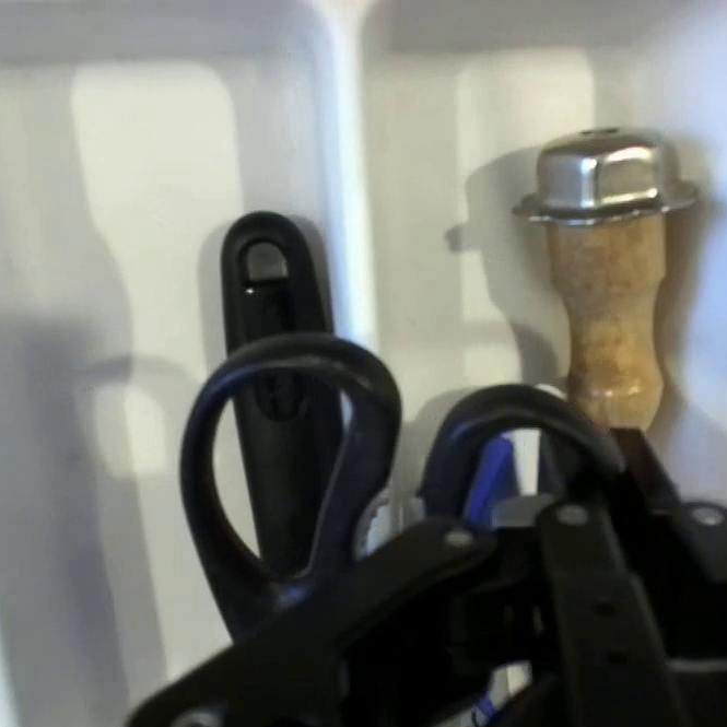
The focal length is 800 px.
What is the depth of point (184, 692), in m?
0.089
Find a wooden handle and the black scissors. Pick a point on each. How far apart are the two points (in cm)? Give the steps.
Wooden handle: at (608, 255), depth ~ 19.4 cm
Black scissors: at (317, 356), depth ~ 15.1 cm
Difference across the image ~ 6.9 cm
Depth difference = 19.4 - 15.1 = 4.3 cm
Straight-line distance = sqrt(difference across the image**2 + depth difference**2) = sqrt(6.9**2 + 4.3**2) = 8.1 cm
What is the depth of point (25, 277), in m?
0.202
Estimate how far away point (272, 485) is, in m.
0.184
